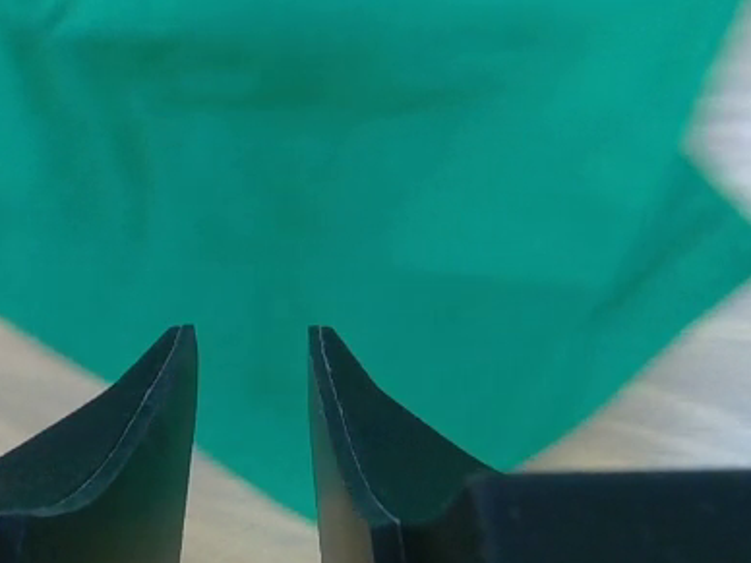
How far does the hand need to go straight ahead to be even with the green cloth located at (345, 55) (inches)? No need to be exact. Roughly 5 in.
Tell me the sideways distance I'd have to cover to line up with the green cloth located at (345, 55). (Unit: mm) Right by 27 mm.
